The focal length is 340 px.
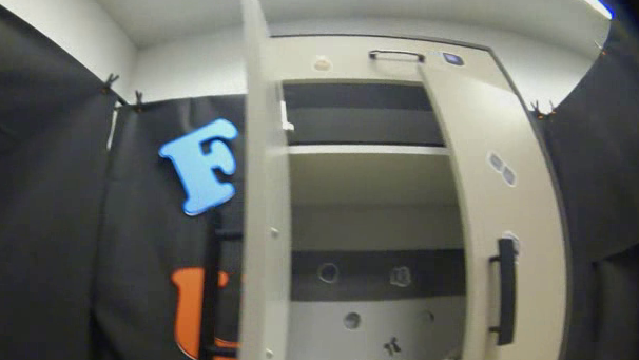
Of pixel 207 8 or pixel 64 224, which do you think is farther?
pixel 207 8

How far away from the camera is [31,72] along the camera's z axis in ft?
1.867

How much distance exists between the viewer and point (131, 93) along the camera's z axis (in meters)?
1.044

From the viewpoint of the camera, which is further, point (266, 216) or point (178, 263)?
point (178, 263)

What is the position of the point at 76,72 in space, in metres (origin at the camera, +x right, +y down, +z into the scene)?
(-0.648, -0.397, 0.750)

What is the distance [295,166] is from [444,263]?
0.407m

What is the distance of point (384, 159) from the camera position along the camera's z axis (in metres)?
0.485

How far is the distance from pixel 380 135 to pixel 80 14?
5.317 ft

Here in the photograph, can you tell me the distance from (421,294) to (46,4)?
180.7 centimetres

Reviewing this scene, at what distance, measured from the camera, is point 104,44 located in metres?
1.446

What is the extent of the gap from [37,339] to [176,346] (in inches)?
13.62

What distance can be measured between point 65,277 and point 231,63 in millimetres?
1520

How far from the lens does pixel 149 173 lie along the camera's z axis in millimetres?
891

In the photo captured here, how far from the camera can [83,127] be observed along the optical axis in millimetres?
744

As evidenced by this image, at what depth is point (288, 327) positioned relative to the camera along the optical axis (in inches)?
22.88

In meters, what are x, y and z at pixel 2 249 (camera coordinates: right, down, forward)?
(-0.602, 0.132, 0.424)

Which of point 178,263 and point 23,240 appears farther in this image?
point 178,263

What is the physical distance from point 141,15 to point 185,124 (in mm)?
1250

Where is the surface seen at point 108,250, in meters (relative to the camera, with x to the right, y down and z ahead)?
(-0.542, 0.201, 0.729)

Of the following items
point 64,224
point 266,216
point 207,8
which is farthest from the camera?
point 207,8

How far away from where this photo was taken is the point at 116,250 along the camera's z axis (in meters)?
0.736

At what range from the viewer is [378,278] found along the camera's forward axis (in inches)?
25.07

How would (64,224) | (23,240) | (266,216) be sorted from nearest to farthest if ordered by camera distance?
(266,216) < (23,240) < (64,224)
